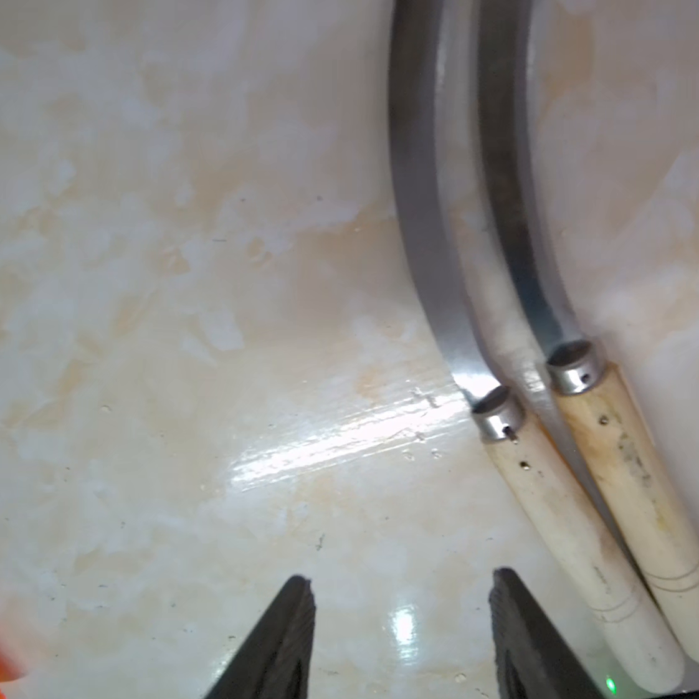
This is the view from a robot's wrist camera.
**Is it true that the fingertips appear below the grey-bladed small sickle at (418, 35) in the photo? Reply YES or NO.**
YES

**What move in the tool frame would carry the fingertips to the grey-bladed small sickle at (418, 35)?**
right: 0.1 inches / up: 4.4 inches / forward: 3.2 inches

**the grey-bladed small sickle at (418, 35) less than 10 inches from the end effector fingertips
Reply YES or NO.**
YES

